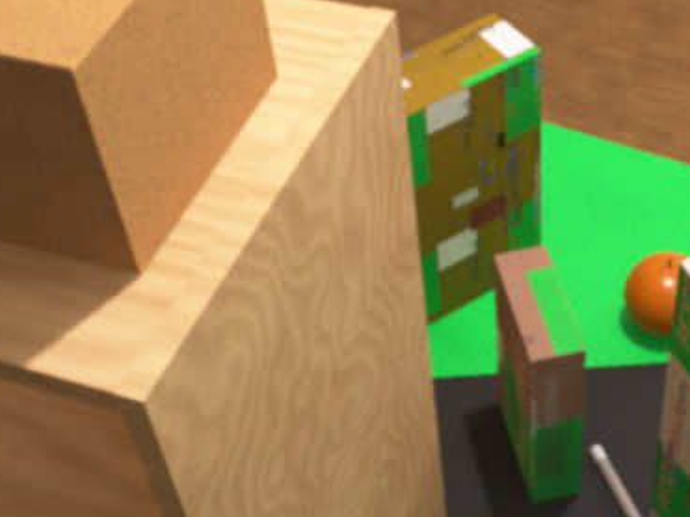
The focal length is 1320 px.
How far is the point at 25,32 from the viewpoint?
46.4 centimetres

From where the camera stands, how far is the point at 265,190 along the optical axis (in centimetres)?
54.3

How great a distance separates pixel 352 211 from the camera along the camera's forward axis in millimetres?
621

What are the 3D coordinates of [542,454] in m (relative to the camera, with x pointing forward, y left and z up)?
(0.918, -0.138, -0.138)

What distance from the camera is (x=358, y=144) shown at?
61.0cm

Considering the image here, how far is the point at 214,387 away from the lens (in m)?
0.524

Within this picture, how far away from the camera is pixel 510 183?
1.041 metres

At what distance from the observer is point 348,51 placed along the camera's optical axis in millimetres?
601

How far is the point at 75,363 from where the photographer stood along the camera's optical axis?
489mm

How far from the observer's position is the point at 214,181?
0.551 m
